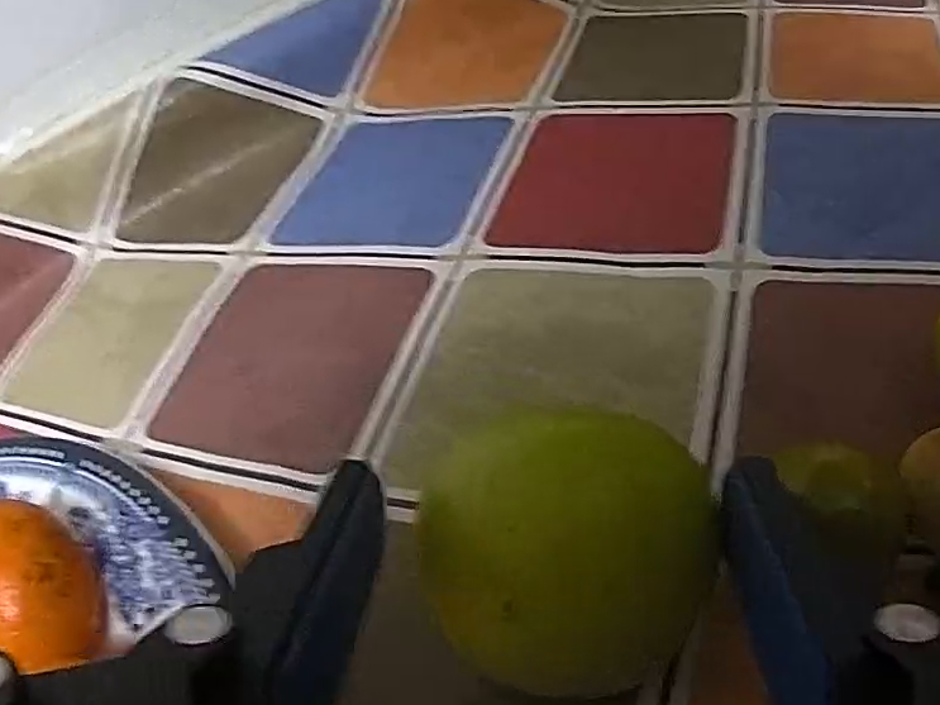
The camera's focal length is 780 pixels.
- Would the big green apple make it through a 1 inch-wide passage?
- nope
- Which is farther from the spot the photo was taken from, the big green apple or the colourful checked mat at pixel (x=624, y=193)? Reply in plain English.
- When the big green apple and the colourful checked mat are compared by camera distance, the farther is the colourful checked mat.
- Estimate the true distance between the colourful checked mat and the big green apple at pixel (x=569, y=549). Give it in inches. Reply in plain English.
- Going straight from the colourful checked mat to the big green apple covers 5.4 inches.
